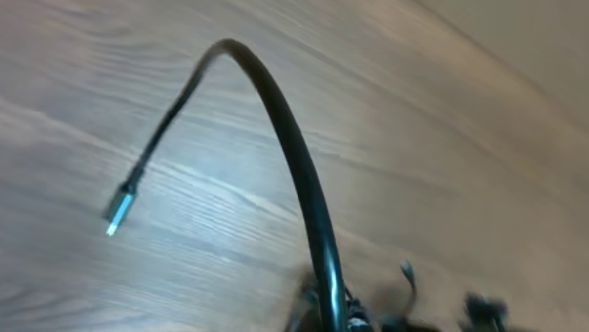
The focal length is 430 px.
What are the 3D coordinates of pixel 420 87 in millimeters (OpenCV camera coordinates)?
(195, -122, 647)

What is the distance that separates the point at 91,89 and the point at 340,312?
458 mm

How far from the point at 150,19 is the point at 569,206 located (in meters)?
0.783

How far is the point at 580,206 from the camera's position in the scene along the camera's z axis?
78.3 centimetres

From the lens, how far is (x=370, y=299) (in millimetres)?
577

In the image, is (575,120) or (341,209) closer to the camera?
(341,209)

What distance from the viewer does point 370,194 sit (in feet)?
1.944

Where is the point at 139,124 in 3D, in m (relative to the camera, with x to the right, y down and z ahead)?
(-0.167, -0.045, 0.486)

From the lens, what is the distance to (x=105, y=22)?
0.482 m

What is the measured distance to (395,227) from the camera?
1.980 feet

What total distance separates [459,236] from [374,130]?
0.735 feet

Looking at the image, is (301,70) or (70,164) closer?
(70,164)

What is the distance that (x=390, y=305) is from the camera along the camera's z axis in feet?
1.932

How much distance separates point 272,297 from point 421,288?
23.5cm

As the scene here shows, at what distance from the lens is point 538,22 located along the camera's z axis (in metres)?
0.609

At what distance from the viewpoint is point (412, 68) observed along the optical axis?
0.643 meters

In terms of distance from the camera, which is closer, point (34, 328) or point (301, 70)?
point (34, 328)
